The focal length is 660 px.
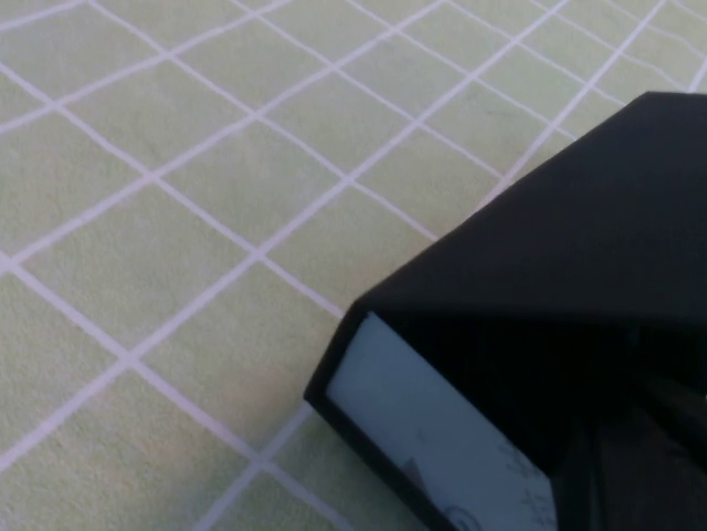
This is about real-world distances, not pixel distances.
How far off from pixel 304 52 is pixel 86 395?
17.0 centimetres

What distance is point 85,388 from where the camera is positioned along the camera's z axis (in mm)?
157

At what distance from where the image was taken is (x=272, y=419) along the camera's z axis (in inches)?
6.43

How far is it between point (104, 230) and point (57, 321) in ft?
0.106

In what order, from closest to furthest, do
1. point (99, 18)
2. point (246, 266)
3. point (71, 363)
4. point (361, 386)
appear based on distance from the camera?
1. point (361, 386)
2. point (71, 363)
3. point (246, 266)
4. point (99, 18)

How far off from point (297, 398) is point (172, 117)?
0.112 m

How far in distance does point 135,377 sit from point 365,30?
0.197 metres

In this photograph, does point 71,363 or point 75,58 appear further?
point 75,58

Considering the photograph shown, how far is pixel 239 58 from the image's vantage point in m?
0.257

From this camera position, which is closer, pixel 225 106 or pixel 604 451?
pixel 604 451

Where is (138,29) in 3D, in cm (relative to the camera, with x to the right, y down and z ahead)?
(-8.0, -9.3, 25.5)

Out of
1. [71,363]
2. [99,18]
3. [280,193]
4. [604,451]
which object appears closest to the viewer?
[604,451]

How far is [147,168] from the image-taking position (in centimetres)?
20.7

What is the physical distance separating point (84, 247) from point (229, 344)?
49 millimetres

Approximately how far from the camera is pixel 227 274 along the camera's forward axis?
18.9cm

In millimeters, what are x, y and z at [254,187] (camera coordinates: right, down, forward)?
(-31, -28, 215)

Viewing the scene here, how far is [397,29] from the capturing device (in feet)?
0.995

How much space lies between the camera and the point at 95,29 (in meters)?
0.248

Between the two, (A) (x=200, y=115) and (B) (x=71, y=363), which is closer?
(B) (x=71, y=363)

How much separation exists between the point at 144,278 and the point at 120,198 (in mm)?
31

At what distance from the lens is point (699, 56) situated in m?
0.373

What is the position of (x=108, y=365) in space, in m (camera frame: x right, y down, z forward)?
(-0.058, 0.022, 0.162)

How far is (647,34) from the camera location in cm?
37.5
